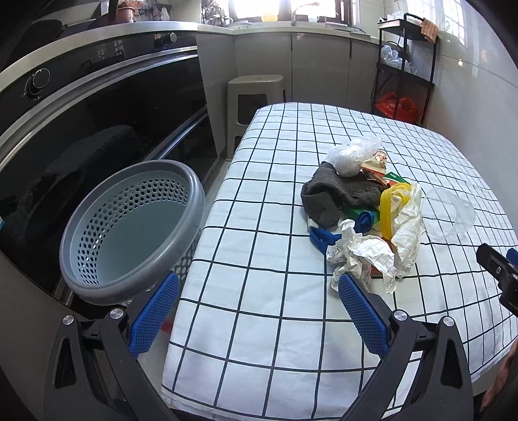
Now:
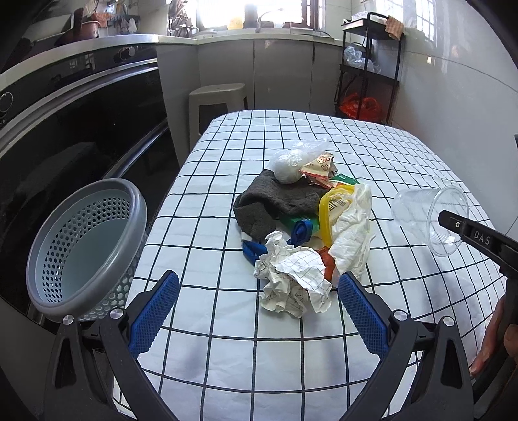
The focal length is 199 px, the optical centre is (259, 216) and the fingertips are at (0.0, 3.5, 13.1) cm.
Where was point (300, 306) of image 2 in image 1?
[365, 290]
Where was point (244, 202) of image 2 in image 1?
[313, 191]
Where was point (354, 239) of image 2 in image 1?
[412, 231]
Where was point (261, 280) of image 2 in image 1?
[329, 264]
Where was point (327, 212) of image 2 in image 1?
[389, 205]
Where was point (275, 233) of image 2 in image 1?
[348, 221]
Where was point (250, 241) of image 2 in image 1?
[317, 228]
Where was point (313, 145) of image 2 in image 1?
[369, 143]
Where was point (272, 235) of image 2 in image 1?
[347, 223]
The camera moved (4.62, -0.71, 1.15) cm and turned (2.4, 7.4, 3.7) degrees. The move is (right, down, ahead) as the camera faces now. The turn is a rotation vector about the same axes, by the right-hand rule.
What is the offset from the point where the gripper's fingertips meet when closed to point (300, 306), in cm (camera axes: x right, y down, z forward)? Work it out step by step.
Match in image 1: (365, 290)
Lens distortion: too large to triangulate
Depth by eye ≈ 15.0 cm
Right of the camera ≈ 3.4 cm
Down from the camera ≈ 7.5 cm
Offset = (right, down, depth) - fingertips = (3.4, 7.5, 15.0) - (0.0, 3.5, 13.1) = (3.4, 4.0, 1.9) cm
Is that point where the fingertips would close? no
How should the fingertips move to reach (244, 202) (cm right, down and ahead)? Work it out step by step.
Match in image 1: (313, 191)
Lens distortion: small
With the camera's turn undone = (313, 191) rotated by (-2.4, -7.4, -3.7) degrees = (285, 197)
Shift in x = 285 - 244 = 41 px
Pixels from centre = 285 - 259 = 26 px
Depth = (focal length · move right - pixels from centre · move ahead) / shift = (199 · 4.62 - 26 · 1.15) / 41 = (919.38 - 29.9) / 41 = 889.48 / 41 = 21.7 cm
Right of the camera = (x - centre x) · depth / focal length = (244 - 259) · 21.7 / 199 = -1.6 cm
Down from the camera = (y - centre y) · depth / focal length = (202 - 216) · 21.7 / 199 = -1.5 cm
Offset = (right, down, depth) - fingertips = (-1.6, -1.5, 21.7) - (0.0, 3.5, 13.1) = (-1.6, -5.0, 8.6) cm
Is that point where the fingertips would close? no
